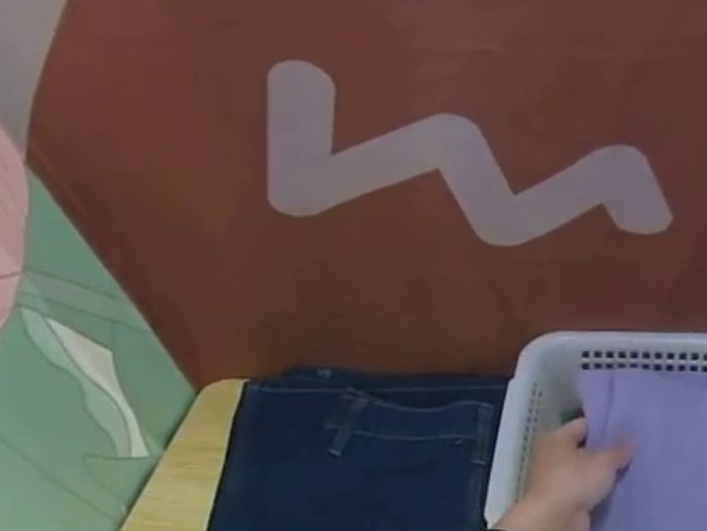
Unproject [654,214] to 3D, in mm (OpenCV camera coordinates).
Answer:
(203, -45, 540)

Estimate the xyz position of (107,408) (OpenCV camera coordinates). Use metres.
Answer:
(-0.191, 0.132, 0.727)

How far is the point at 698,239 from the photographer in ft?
1.789

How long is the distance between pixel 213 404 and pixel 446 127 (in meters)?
0.403

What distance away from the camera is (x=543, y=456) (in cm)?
50.4

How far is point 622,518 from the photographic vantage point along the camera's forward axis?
1.703 feet

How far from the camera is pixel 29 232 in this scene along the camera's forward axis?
2.172 feet

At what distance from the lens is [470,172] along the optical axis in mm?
572

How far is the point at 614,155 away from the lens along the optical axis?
1.700ft

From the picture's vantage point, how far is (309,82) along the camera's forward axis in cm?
57.7

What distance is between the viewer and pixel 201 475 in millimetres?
757

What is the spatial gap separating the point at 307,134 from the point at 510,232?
0.153 m

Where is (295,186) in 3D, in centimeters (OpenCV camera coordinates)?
(-3.7, -6.1, 63.7)

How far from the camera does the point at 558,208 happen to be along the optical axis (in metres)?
0.561

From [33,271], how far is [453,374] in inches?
13.08
